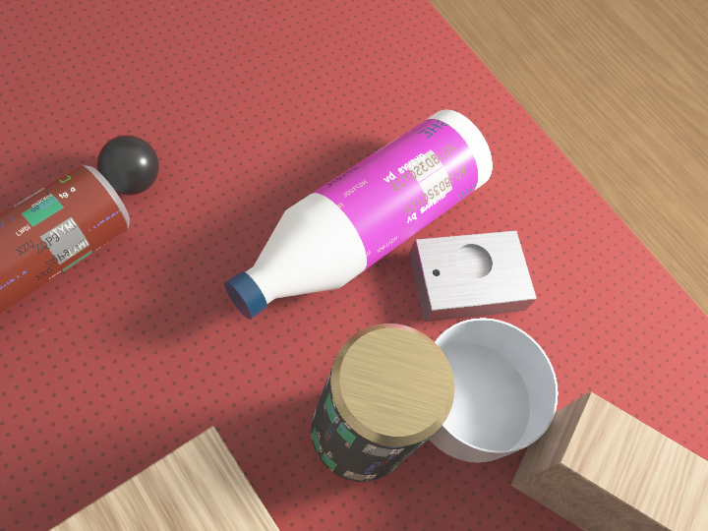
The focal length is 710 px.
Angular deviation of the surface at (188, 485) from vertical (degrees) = 90
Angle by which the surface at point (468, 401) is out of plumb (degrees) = 90
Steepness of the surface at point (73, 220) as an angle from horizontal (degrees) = 34
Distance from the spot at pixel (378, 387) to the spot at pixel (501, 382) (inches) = 6.7
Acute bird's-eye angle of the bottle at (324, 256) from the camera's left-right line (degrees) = 41
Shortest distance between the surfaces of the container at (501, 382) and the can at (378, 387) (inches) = 0.2
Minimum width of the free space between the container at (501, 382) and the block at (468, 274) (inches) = 0.7
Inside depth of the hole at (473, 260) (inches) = 0.2
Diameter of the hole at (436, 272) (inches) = 0.2
